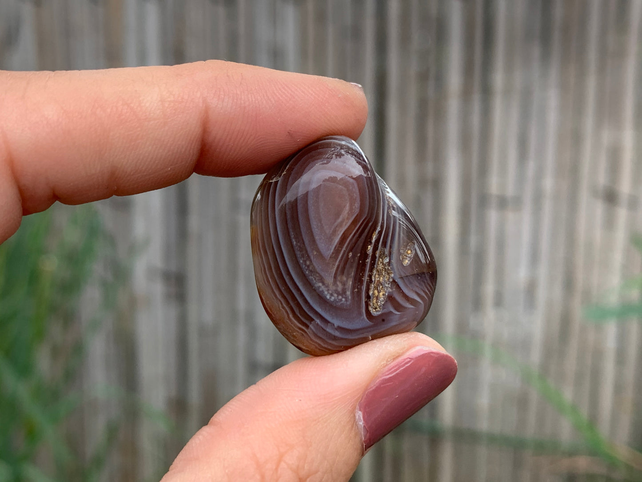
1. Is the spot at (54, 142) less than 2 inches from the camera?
No.
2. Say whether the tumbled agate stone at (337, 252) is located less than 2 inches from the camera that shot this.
No.
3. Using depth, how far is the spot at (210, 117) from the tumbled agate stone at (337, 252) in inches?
1.2
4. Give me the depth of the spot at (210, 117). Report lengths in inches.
4.2
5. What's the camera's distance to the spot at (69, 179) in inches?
4.0
